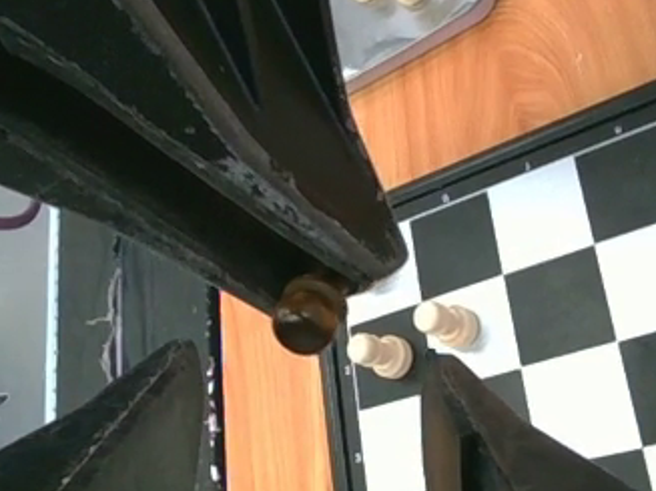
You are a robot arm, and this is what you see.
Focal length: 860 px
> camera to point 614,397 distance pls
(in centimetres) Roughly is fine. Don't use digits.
twenty-eight centimetres
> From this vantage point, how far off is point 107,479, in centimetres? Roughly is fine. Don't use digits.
nine centimetres
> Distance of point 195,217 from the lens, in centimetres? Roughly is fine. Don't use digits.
fourteen centimetres
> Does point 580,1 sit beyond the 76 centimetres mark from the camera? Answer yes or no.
no
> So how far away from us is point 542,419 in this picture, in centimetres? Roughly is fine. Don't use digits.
twenty-nine centimetres
